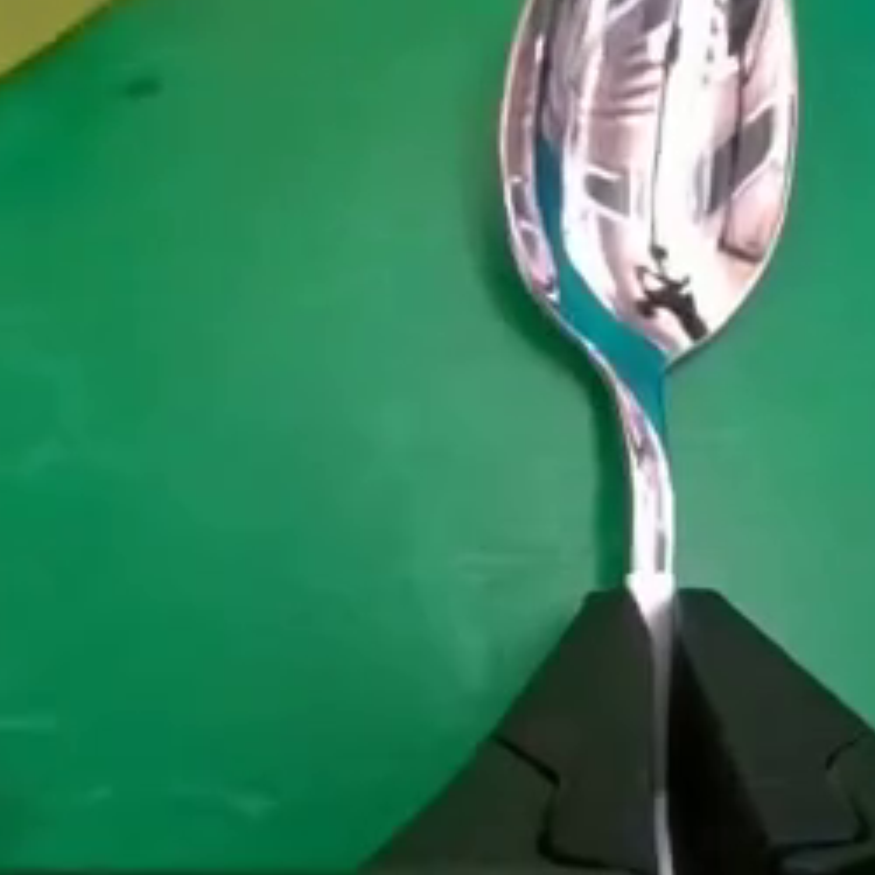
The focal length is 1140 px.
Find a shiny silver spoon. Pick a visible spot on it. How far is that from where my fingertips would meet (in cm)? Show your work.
Where the fingertips would meet: pixel (629, 649), depth ≈ 10.9 cm
Shiny silver spoon: pixel (649, 134), depth ≈ 12.0 cm
Forward = object depth − fingertip depth = 12.0 − 10.9 = 1.1 cm
Right of the fingertips ≈ 0.3 cm
Down from the fingertips ≈ -5.2 cm
Total distance = √(forward² + right² + down²) = √(1.1² + 0.3² + (-5.2)²) = 5.3 cm
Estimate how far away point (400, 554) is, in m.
0.115
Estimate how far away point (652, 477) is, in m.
0.117
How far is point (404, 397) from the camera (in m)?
0.120
